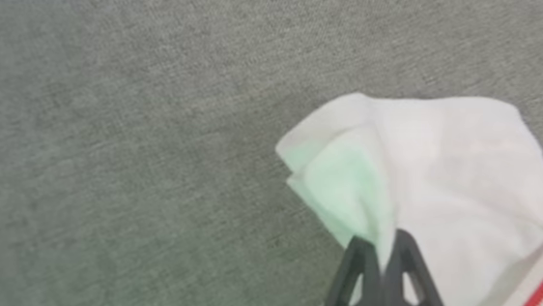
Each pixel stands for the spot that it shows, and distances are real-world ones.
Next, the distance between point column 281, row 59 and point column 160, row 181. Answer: 5.2 cm
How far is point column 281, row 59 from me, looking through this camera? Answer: 15.6 cm
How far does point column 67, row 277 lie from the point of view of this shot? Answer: 13.4 cm
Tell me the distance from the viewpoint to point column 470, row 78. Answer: 15.7 cm
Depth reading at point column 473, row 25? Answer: 16.6 cm
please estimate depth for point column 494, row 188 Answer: 13.9 cm
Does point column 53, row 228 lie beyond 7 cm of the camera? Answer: yes
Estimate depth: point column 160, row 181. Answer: 14.2 cm
